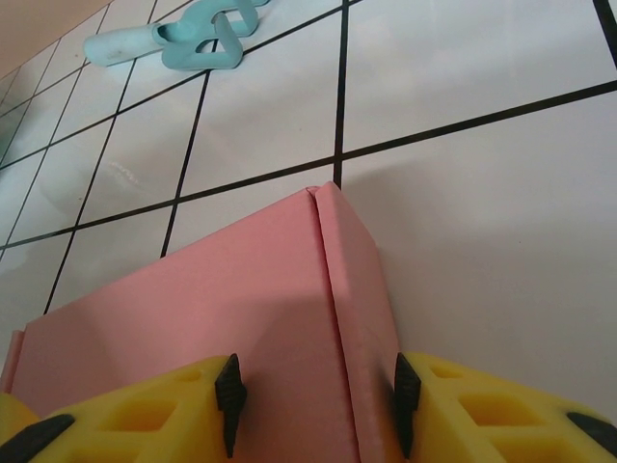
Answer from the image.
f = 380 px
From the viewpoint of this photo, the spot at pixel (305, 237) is 10.2 cm away.
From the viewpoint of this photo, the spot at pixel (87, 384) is 13.4 cm away.
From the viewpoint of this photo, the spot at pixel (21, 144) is 38.9 cm away.
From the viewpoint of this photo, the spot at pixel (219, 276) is 11.3 cm away.
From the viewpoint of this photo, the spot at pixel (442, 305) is 11.9 cm away.
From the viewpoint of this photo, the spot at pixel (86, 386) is 13.3 cm away.
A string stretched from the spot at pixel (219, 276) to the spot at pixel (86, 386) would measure 6.9 cm.
